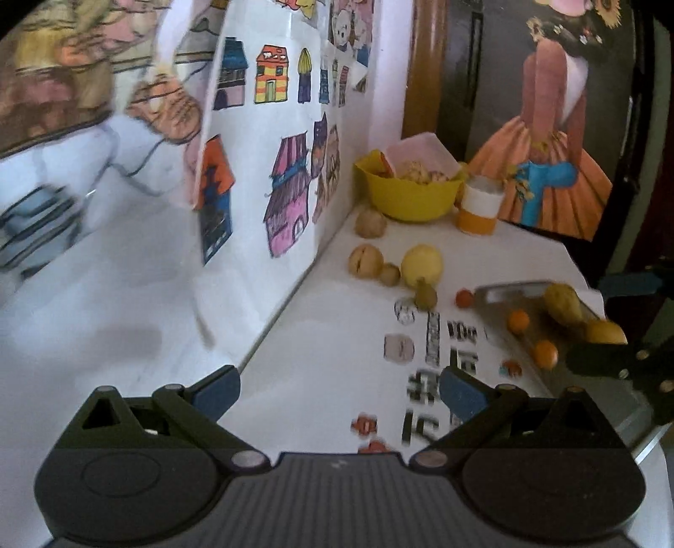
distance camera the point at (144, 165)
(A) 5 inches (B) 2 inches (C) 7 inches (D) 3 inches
A
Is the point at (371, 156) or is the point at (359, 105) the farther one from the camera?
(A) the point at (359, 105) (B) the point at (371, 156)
B
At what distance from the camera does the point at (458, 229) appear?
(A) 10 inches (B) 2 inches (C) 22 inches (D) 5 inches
C
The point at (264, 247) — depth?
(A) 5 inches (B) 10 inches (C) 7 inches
B
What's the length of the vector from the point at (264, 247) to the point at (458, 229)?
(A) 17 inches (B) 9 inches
A
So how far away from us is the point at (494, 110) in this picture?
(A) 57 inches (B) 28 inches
B
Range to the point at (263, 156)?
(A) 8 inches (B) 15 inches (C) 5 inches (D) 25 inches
A
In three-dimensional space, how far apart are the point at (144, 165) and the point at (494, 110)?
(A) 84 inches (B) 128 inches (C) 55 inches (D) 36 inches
D
